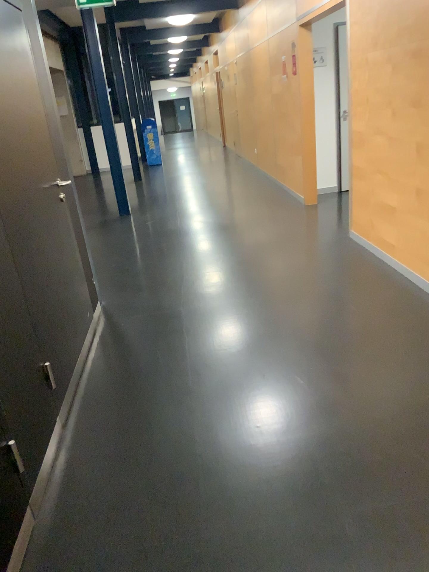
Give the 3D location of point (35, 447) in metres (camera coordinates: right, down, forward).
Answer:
(-0.69, 0.65, 1.85)

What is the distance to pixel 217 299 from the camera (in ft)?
11.4

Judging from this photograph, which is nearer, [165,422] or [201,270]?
[165,422]

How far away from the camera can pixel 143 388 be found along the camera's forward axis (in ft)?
8.19

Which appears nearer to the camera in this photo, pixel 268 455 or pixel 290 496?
pixel 290 496

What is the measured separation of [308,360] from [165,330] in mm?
977

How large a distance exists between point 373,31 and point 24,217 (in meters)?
2.88

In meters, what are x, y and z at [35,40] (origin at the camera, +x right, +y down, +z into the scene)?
(-1.00, -1.34, 2.66)

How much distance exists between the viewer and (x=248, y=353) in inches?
107

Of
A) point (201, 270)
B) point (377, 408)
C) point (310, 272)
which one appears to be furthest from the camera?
point (201, 270)

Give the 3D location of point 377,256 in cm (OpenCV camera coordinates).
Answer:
(135, -19, 392)

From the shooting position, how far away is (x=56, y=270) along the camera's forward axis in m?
2.48

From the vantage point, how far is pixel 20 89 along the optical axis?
7.09ft

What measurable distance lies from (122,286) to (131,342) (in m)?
1.02

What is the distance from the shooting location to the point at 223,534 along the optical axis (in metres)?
1.61

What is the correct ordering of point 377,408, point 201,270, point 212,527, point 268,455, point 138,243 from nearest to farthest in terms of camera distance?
point 212,527
point 268,455
point 377,408
point 201,270
point 138,243

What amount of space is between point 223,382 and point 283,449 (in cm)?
59

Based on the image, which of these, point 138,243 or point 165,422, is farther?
point 138,243

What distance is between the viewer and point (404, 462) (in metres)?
1.81

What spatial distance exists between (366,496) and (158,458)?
0.83 meters

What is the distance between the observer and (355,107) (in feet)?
12.9

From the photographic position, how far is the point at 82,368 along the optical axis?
273cm

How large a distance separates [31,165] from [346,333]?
6.37ft
